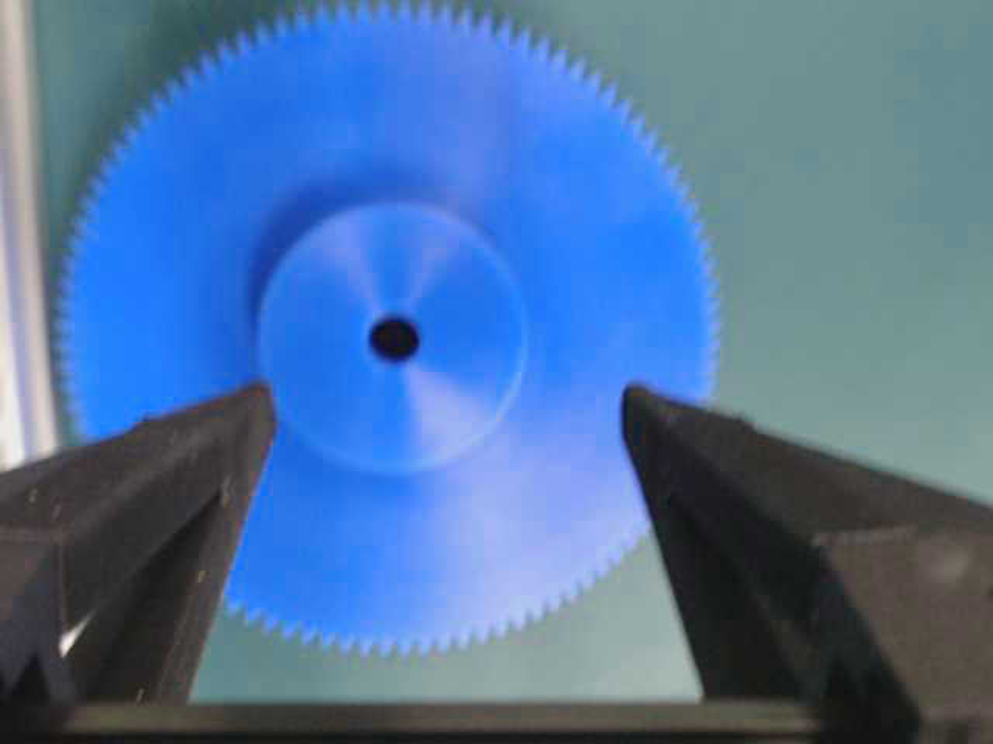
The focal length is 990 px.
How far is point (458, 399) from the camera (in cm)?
21.8
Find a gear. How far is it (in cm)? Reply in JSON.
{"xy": [394, 216], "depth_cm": 21.5}
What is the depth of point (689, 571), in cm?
13.6
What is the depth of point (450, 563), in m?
0.230
